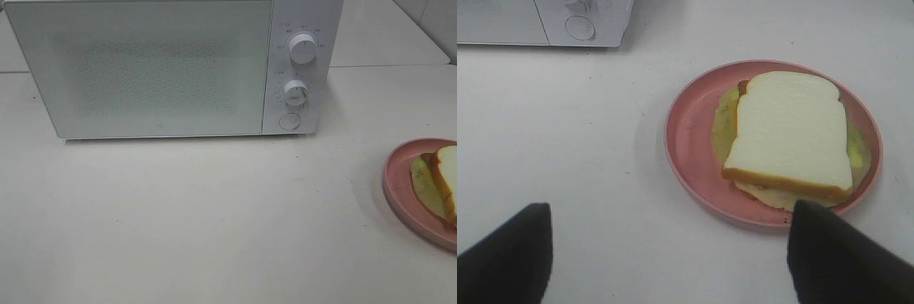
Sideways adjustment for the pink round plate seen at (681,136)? 2.0 centimetres right.
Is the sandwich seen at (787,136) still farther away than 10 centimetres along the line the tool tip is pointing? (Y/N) Y.
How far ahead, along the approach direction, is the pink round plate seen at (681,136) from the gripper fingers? 31.2 centimetres.
